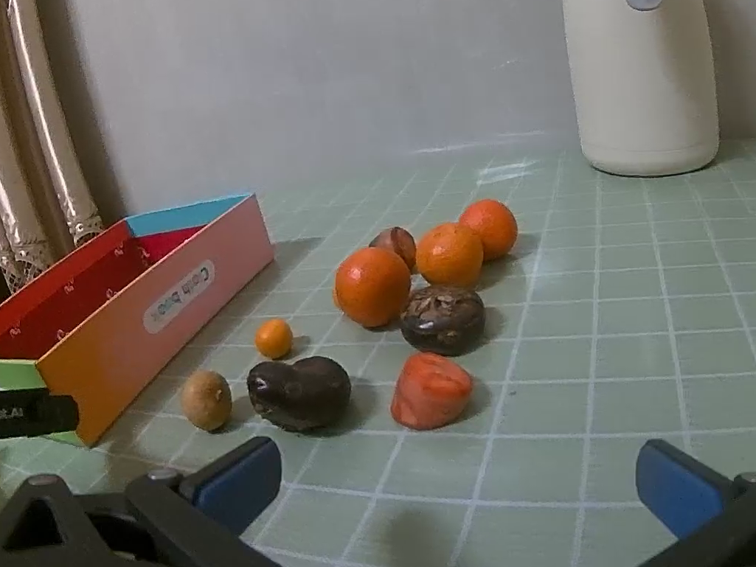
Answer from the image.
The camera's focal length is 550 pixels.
Operator: What should the robot do to move the red-orange wedge @ 431,390 to where the tan oval fruit @ 207,397 is? Give the distances along the camera's left/right, up/down and forward/back.
Robot: Left: 10.6 centimetres, then down: 0.9 centimetres, then forward: 2.2 centimetres
Operator: Tell me whether the cream jug is left or right of the red-orange wedge in the image.
Robot: Right
Operator: The gripper's maximum opening is 5 centimetres. Is the red-orange wedge narrow enough to go between the fingers?
Robot: Yes
Operator: The red-orange wedge is the goal; which way does the cream jug move relative to the camera: farther or closer?
Robot: Closer
Operator: Relative to the photo, should the red-orange wedge be pushed down or up so it arrives at the cream jug?
Robot: Up
